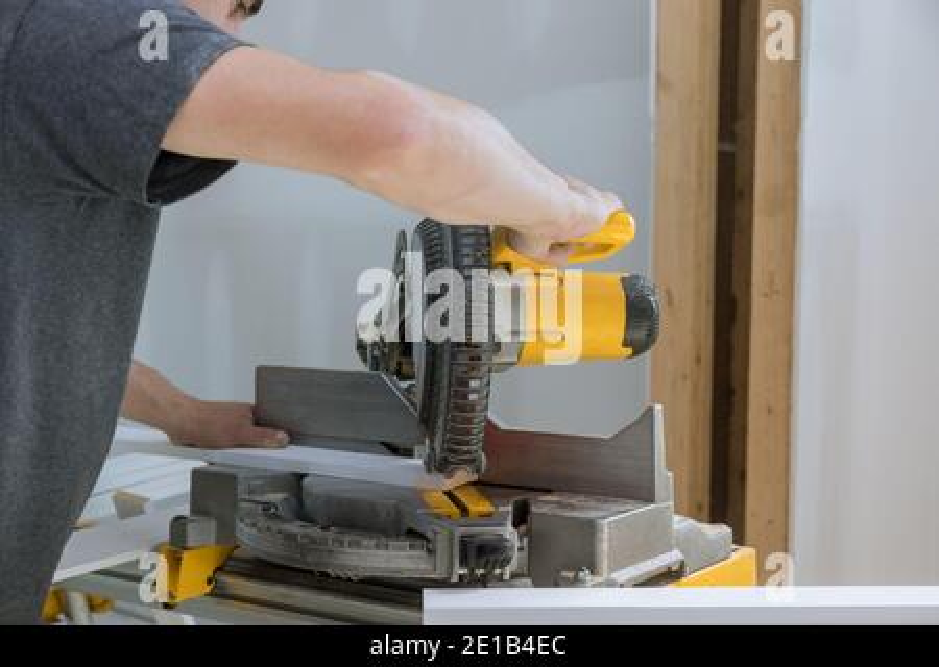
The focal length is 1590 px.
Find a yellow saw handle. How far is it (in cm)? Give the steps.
Position in the image: (579, 246)
Edge pixels: (493, 259), (635, 234)
Size in pixels = sqrt((635 - 493)**2 + (259 - 234)**2) = 144 px
Physical size ~ 17.2 cm
Depth = focal length * physical size / size in pixels = 1590 * 17.2 / 144 = 189.9 cm
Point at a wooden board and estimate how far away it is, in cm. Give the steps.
Position in the image: (299, 461)
Edge pixels: (115, 440), (470, 478)
Size in pixels = sqrt((470 - 115)**2 + (478 - 440)**2) = 357 px
Physical size ~ 48.1 cm
Depth = focal length * physical size / size in pixels = 1590 * 48.1 / 357 = 214.2 cm
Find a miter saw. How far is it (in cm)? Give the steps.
Position in the image: (458, 438)
Edge pixels: (174, 522), (654, 342)
Size in pixels = sqrt((654 - 174)**2 + (522 - 342)**2) = 513 px
Physical size ~ 64.6 cm
Depth = focal length * physical size / size in pixels = 1590 * 64.6 / 513 = 200.2 cm
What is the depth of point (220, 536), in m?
2.06
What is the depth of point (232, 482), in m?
2.07
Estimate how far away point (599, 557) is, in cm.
187.1
